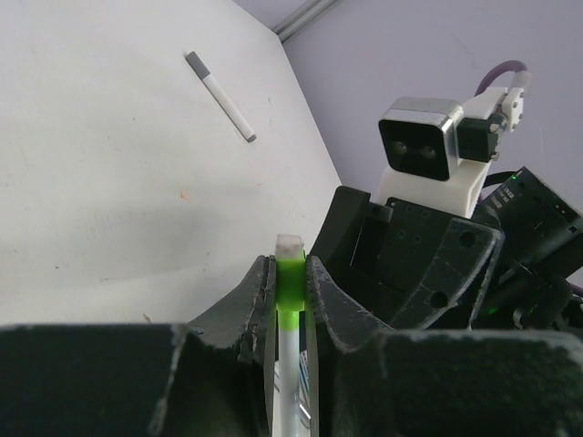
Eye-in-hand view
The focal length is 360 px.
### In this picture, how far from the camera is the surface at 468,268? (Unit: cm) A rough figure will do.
17 cm

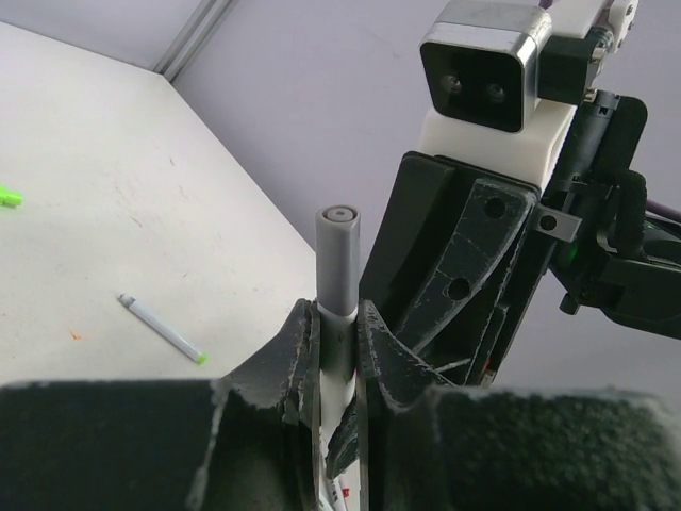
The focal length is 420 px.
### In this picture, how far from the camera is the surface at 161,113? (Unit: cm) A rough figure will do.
59 cm

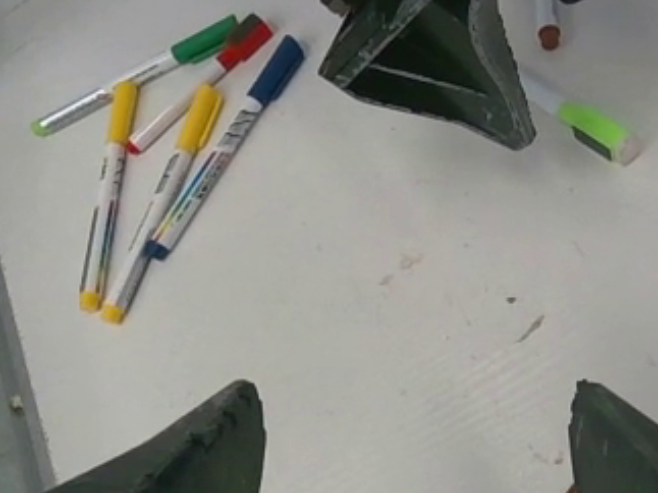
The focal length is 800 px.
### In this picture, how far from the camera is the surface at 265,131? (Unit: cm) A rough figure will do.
44 cm

